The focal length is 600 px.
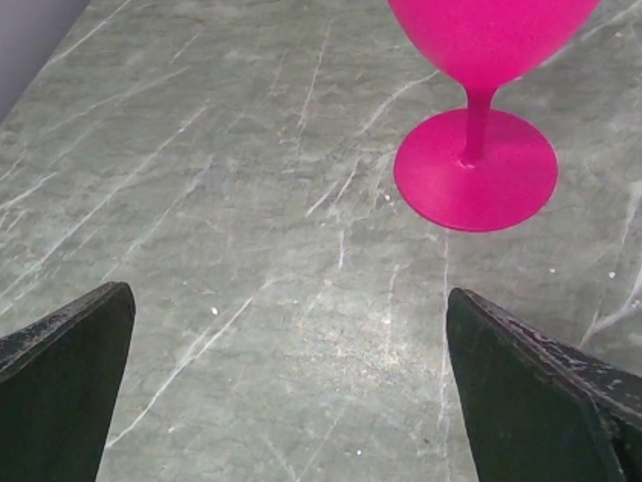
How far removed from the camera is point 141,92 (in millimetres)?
357

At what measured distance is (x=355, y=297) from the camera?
0.262m

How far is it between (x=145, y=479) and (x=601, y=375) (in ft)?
0.630

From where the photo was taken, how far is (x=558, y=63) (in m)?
0.318

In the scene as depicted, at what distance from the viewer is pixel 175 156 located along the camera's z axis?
0.324 meters

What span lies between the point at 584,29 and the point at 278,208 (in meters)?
0.195

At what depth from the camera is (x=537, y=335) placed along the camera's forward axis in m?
0.116

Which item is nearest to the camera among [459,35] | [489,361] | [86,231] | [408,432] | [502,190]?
[489,361]

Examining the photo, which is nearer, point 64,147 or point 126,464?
point 126,464

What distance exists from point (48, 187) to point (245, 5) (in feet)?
0.570

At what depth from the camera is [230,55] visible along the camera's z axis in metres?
0.363

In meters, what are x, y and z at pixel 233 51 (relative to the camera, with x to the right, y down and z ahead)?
(-0.054, -0.117, 0.366)

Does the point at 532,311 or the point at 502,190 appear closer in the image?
the point at 532,311

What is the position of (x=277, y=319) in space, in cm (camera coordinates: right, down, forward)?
(-1.9, 3.4, 26.2)

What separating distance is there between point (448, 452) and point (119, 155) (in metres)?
0.231

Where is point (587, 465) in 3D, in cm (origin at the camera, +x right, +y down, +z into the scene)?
(3.6, 3.1, 8.4)

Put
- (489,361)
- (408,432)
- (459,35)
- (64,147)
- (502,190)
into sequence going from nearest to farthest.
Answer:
(489,361) < (459,35) < (408,432) < (502,190) < (64,147)

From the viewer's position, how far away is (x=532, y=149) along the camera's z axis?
11.34 inches

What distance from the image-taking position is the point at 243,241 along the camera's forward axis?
0.943 ft

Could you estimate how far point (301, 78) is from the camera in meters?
0.342

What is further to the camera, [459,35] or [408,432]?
[408,432]

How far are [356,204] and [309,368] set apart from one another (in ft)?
0.275

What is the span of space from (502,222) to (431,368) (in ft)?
0.247
